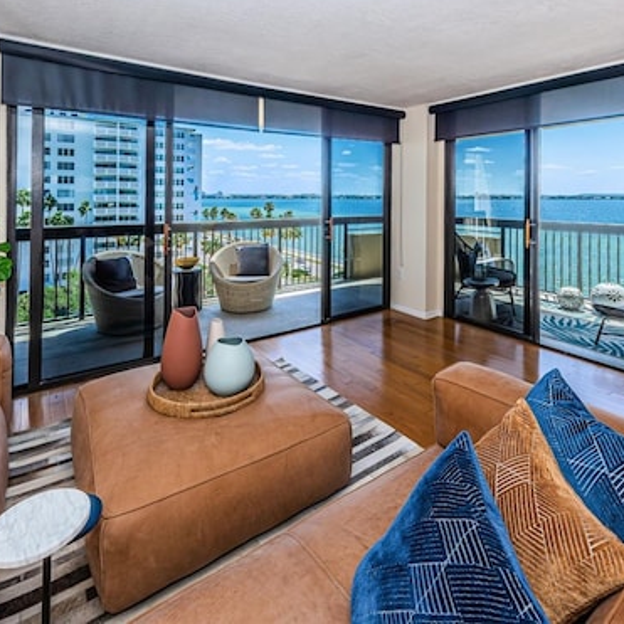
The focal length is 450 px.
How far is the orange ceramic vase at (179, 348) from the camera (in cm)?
193.7
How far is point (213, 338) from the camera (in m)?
2.170
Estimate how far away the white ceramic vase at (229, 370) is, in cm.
188.2
